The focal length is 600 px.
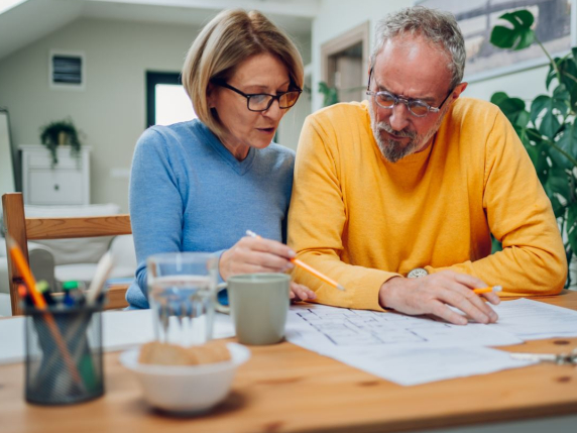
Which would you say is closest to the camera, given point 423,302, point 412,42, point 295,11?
point 423,302

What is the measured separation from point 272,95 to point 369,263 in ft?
1.46

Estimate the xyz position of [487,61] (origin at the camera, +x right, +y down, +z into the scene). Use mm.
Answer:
(1097, -856, 3265)

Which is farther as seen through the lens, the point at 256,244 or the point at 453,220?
the point at 453,220

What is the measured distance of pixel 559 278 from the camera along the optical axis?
3.92ft

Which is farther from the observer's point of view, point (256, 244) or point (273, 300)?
point (256, 244)

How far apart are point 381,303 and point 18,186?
19.4 feet

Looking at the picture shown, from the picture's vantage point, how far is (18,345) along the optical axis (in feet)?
2.50

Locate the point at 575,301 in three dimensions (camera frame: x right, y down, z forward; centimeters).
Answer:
(56, 17, 115)

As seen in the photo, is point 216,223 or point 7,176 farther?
point 7,176

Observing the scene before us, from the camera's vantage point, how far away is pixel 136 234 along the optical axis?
117cm

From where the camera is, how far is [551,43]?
8.91 ft

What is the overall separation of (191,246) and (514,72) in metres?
2.39

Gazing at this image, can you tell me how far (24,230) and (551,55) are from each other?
2.39 meters

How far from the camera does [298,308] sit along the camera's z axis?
106 centimetres

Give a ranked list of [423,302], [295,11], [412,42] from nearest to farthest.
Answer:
[423,302], [412,42], [295,11]

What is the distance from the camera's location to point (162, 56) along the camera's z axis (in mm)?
6767

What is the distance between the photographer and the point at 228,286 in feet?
2.64

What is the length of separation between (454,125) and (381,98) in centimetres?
25

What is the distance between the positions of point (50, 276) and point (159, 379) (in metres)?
2.93

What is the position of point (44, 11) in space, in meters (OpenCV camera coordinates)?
(-2.24, -1.89, 5.53)

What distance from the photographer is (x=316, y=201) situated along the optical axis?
1286mm

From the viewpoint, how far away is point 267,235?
1325 millimetres
